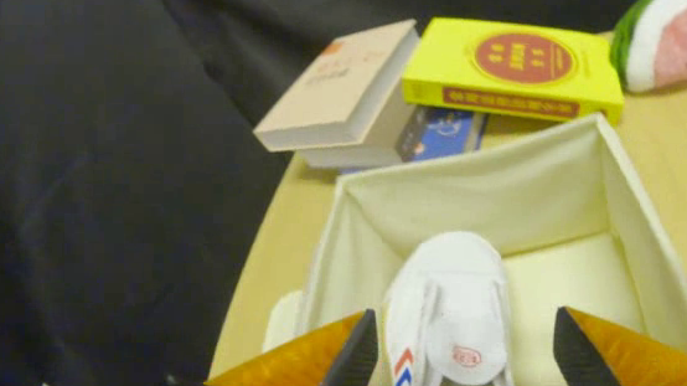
The direct distance between the tan book seen at (337, 85) and the yellow book seen at (517, 66) works out to 23.2 centimeters.
The estimated distance from the small blue box seen at (439, 132) to the point at (490, 16) is 34.0 centimeters.
The Euclidean distance from the point at (610, 37) to the point at (424, 67) measures 27.9 centimeters.
The distance between the lens and the tan book seen at (337, 85) is 51.0 centimeters.
Taking depth into account, the point at (385, 159) and the point at (342, 149) are 5.2 centimeters apart.
In this image, the depth of the small blue box seen at (439, 132) is roughly 45.3 centimeters.
The distance from the camera to the yellow book seen at (517, 66) is 40.9 centimeters.
